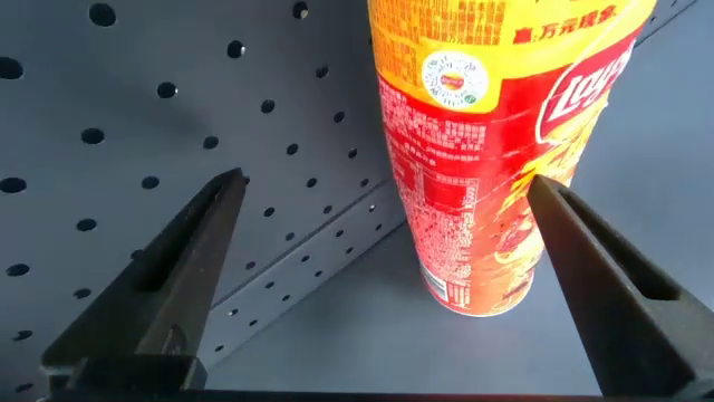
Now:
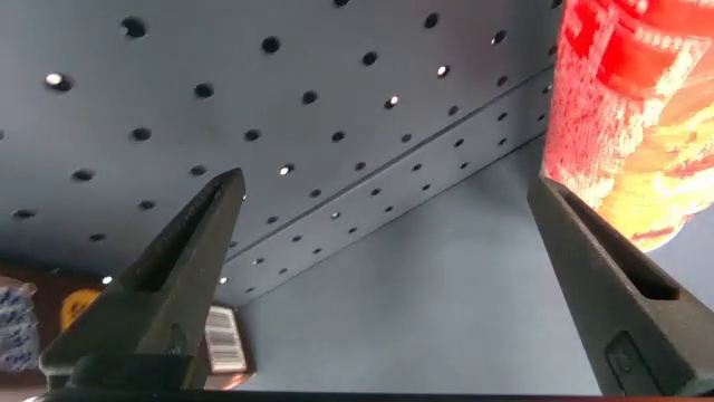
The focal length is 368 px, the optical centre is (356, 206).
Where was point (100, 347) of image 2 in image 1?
on the gripper
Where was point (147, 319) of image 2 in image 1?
on the gripper
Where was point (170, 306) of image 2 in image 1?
on the gripper
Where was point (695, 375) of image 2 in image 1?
on the gripper
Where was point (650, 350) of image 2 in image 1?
on the gripper
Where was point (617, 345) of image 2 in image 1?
on the gripper
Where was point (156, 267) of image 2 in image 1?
on the gripper
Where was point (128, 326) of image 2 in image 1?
on the gripper
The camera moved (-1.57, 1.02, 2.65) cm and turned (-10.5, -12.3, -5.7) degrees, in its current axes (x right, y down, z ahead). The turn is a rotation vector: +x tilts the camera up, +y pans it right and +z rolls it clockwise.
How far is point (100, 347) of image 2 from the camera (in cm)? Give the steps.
Same point in image 1: it moves with the camera, so can't triangulate
Depth by eye ≈ 6.5 cm
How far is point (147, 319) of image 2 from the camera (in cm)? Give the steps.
Same point in image 1: it moves with the camera, so can't triangulate
Depth by eye ≈ 7.1 cm
